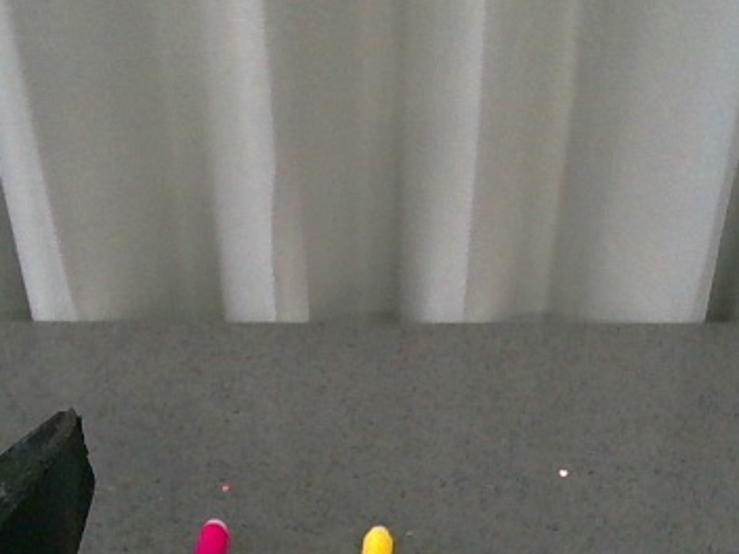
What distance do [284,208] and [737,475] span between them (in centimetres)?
34.1

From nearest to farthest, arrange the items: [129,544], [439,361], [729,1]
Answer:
[129,544], [729,1], [439,361]

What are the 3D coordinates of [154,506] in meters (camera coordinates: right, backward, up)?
(-0.124, -0.480, -0.132)

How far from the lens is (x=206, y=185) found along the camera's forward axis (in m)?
0.630

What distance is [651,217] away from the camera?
60.9 centimetres

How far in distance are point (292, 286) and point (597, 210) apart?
23.7 cm

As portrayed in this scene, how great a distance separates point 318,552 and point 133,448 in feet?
0.478

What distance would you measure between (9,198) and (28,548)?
56.5 centimetres

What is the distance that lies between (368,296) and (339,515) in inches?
9.33

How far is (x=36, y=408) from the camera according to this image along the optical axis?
55.7 cm

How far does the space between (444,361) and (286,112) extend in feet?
0.684

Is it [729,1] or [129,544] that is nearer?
[129,544]

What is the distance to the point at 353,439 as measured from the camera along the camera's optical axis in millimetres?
531

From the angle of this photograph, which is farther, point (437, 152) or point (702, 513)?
point (437, 152)

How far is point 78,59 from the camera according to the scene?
21.77 inches

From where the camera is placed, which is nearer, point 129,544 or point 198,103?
point 129,544

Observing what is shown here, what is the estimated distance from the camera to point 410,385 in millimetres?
579

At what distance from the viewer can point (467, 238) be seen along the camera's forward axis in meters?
0.606

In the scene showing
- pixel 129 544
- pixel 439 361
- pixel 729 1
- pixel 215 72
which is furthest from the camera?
pixel 439 361

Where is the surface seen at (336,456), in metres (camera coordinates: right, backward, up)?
(-0.020, -0.517, -0.110)

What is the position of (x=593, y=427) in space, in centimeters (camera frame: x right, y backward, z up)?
(14.3, -54.2, -9.6)

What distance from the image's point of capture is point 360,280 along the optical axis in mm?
670

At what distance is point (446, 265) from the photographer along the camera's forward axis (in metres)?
0.625
